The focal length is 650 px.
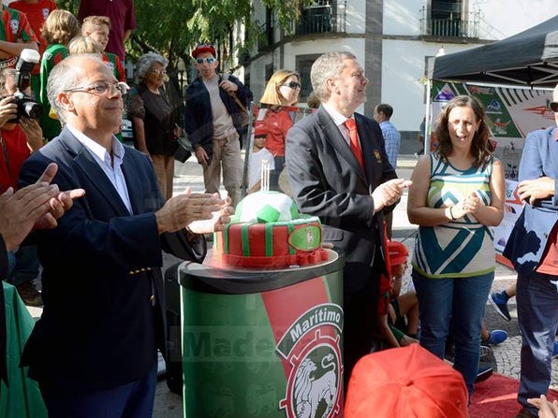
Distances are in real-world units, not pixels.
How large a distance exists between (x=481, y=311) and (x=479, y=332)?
111 mm

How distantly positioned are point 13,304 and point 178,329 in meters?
0.84

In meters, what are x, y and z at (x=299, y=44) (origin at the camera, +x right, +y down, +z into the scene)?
(0.86, -7.12, 28.06)

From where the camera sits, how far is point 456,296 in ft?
11.6

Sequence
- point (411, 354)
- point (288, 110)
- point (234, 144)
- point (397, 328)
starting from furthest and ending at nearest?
point (234, 144) > point (288, 110) > point (397, 328) > point (411, 354)

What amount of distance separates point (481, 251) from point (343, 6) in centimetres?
2495

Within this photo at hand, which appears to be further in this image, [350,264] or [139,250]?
[350,264]

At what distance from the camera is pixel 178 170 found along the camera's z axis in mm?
7868

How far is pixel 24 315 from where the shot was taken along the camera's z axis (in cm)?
291

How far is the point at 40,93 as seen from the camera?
469 centimetres

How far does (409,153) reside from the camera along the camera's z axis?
82.7 ft

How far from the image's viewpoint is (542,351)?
3.52 m

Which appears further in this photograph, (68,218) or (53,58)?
(53,58)

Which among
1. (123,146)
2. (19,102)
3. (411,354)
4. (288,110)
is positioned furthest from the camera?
(288,110)

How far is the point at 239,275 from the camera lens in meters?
2.58

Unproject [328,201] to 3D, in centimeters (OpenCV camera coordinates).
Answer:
(24, -4, 319)

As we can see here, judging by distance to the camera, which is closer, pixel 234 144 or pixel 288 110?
pixel 288 110

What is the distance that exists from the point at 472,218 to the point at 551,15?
2662 cm

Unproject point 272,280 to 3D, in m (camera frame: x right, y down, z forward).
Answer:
(-0.02, 0.28, 2.55)

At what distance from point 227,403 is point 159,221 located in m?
1.00

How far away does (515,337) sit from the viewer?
4858mm

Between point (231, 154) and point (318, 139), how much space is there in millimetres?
3445

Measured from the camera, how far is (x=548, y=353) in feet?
11.6
